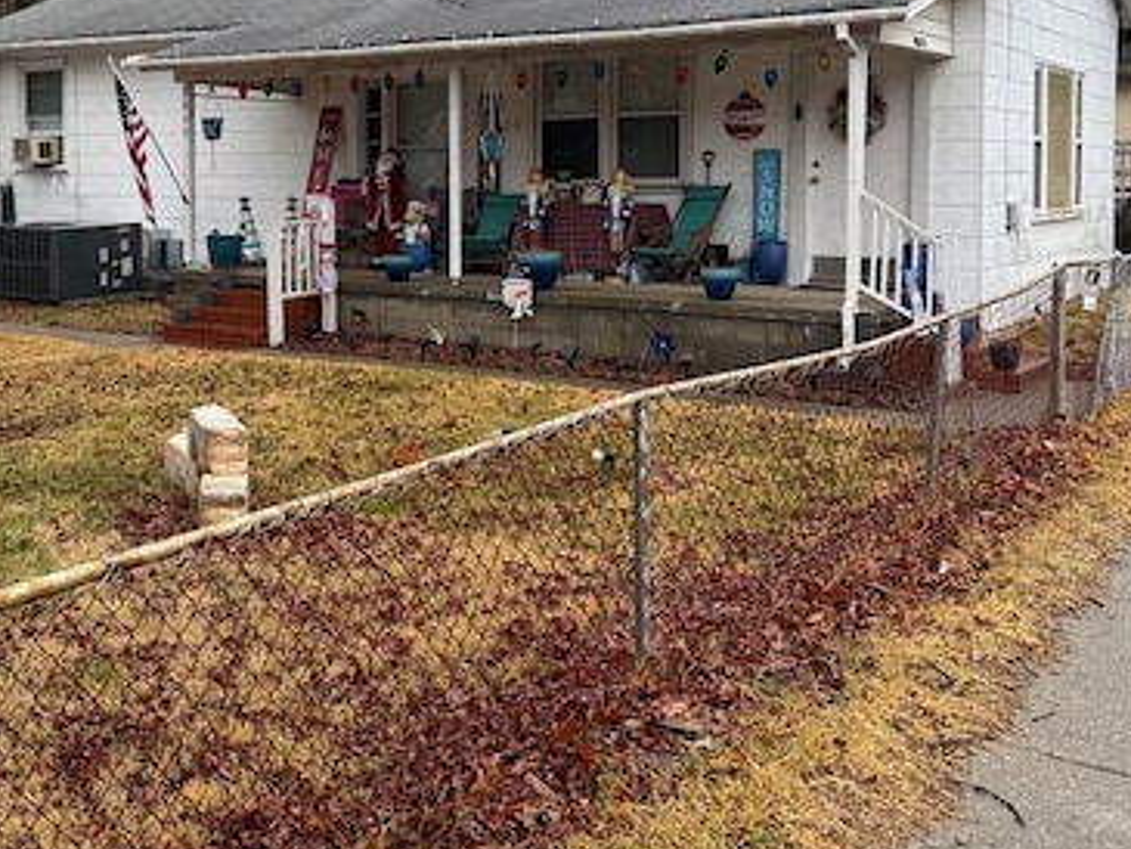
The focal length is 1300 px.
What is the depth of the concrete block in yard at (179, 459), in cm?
614.6
